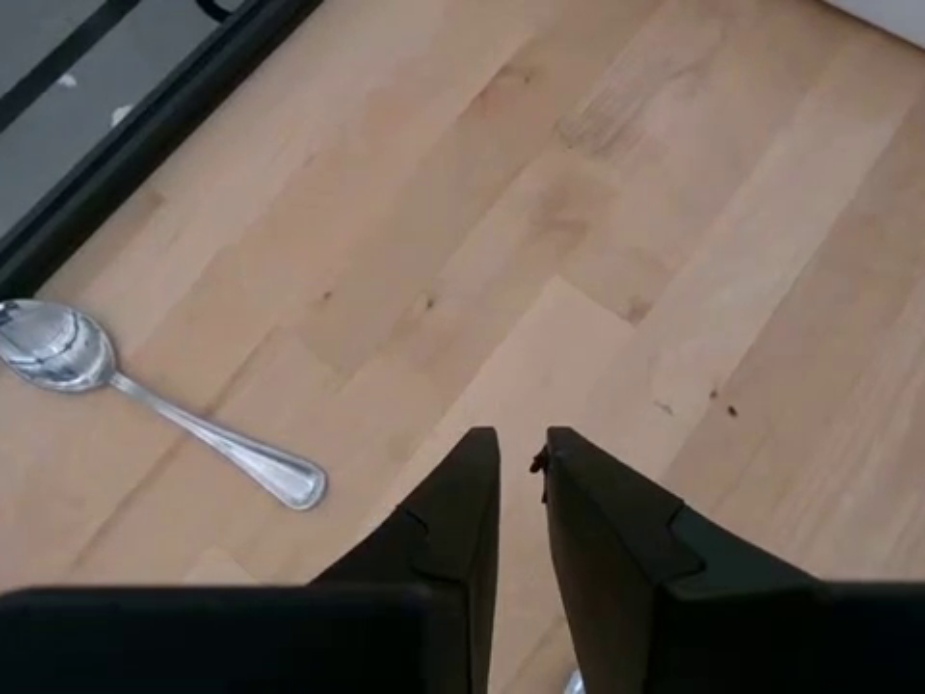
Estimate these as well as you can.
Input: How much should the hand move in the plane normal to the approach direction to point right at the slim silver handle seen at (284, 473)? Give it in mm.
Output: It's 95 mm left and 94 mm down.
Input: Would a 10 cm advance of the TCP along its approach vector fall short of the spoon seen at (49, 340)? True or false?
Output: True
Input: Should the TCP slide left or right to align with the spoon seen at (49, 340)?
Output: I'm going with left.
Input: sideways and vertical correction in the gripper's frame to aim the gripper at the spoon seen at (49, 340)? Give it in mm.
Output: You'd move 204 mm left and 37 mm down.
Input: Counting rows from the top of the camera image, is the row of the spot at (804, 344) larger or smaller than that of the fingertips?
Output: The row number is smaller for the spot at (804, 344).
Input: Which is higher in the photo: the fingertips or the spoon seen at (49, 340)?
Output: The spoon seen at (49, 340) is higher in the photo.
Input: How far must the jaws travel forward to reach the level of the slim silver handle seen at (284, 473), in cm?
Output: Approx. 15.3 cm.
